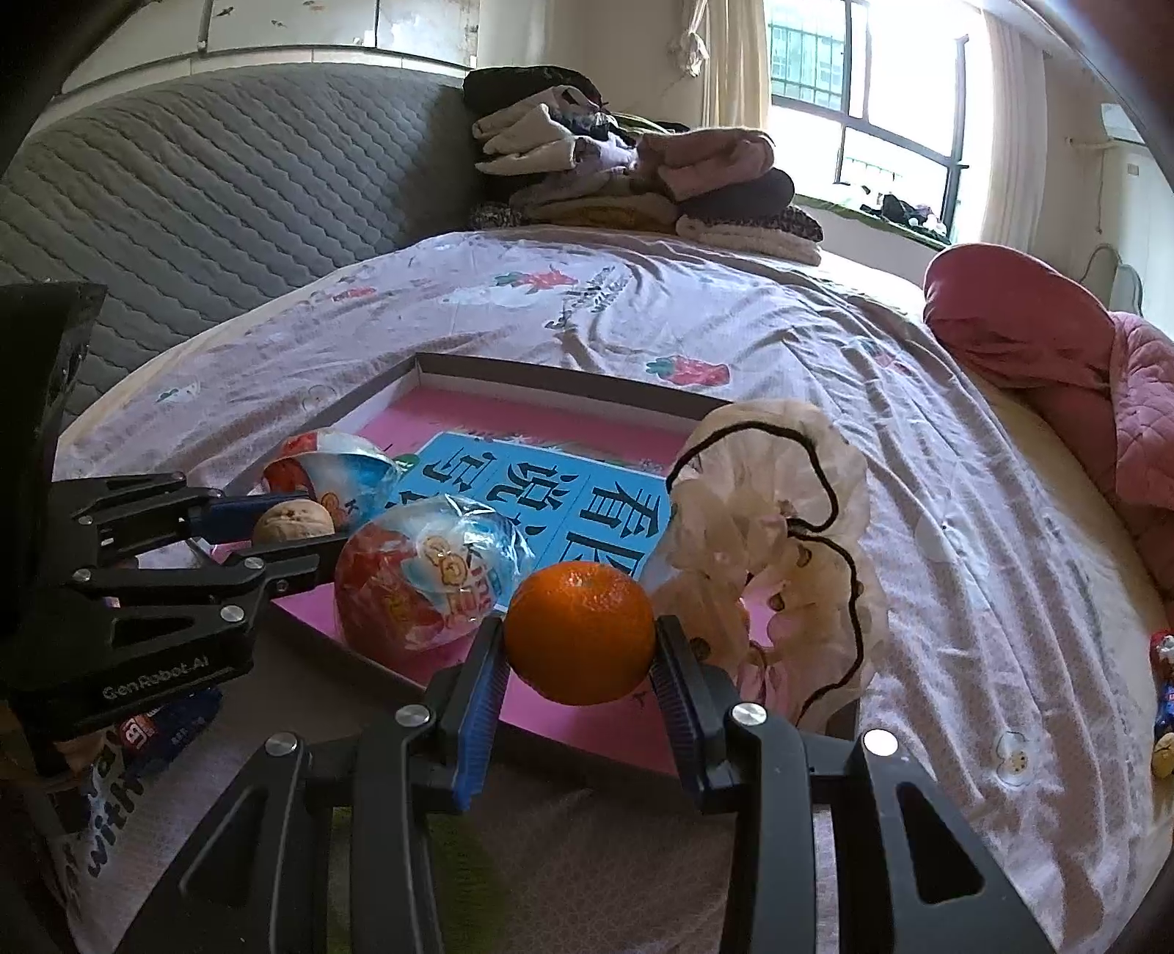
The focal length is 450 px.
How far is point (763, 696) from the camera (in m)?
0.120
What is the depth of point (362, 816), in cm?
5.0
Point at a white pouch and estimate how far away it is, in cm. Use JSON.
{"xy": [768, 492], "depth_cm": 11.4}
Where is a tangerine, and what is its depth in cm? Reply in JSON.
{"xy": [580, 624], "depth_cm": 10.0}
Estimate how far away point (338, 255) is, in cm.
75.4
